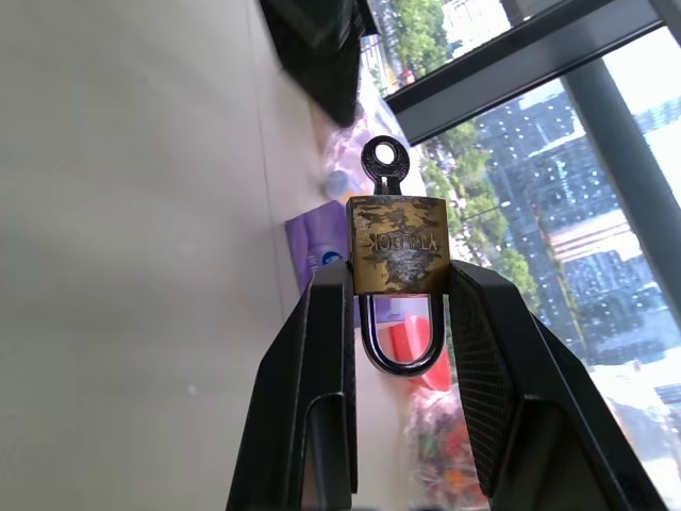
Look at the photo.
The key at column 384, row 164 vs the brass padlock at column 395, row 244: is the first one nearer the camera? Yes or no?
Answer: no
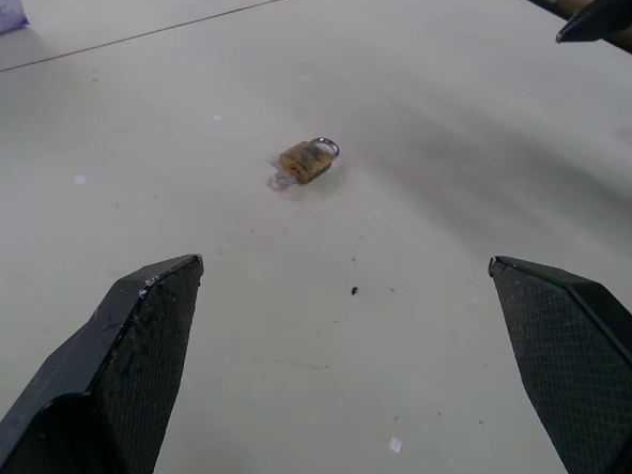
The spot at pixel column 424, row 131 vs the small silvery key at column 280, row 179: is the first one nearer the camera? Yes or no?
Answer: no
